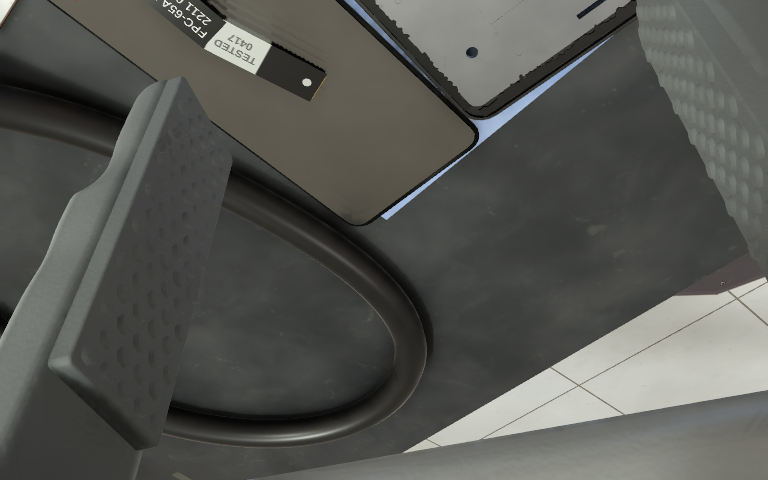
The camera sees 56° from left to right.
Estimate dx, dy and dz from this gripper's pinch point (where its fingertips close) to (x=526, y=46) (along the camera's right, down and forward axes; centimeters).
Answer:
(4.4, -2.9, 10.6)

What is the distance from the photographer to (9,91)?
25.0 centimetres

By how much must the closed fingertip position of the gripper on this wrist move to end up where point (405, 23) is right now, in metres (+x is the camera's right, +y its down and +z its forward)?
(0.002, -0.036, 0.100)

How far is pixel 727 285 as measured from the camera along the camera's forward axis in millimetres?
1061

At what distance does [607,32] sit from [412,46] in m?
0.066

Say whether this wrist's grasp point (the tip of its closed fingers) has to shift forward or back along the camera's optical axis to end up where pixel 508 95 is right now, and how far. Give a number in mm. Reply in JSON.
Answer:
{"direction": "forward", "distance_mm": 118}

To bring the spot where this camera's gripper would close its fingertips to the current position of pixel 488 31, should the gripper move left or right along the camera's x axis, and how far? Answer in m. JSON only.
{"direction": "right", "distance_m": 0.030}

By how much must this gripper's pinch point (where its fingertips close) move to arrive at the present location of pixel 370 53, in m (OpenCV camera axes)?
(-0.010, -0.029, 0.112)

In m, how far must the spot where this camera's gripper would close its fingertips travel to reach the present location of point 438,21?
0.107

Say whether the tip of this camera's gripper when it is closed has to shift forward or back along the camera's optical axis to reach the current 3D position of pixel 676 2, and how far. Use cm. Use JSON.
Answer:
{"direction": "back", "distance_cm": 3.8}

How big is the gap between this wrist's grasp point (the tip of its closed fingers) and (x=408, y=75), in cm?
12.0

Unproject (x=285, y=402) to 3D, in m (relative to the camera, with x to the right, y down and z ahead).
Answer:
(-0.055, 0.091, 0.404)

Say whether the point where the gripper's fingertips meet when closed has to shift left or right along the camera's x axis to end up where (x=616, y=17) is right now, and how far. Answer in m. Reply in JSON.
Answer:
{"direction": "right", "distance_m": 0.072}

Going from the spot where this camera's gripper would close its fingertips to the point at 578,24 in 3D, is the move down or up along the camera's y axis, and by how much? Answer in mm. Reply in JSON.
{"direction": "up", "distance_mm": 35}

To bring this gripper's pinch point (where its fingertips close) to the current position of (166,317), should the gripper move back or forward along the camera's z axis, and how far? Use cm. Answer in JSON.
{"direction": "back", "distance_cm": 2.8}

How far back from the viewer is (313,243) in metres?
0.299

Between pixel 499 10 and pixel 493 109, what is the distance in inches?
1.49

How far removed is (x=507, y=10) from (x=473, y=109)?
0.128 feet

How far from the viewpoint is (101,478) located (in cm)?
9.6

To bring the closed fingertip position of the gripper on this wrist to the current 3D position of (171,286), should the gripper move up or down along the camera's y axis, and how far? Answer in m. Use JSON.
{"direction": "down", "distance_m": 0.044}
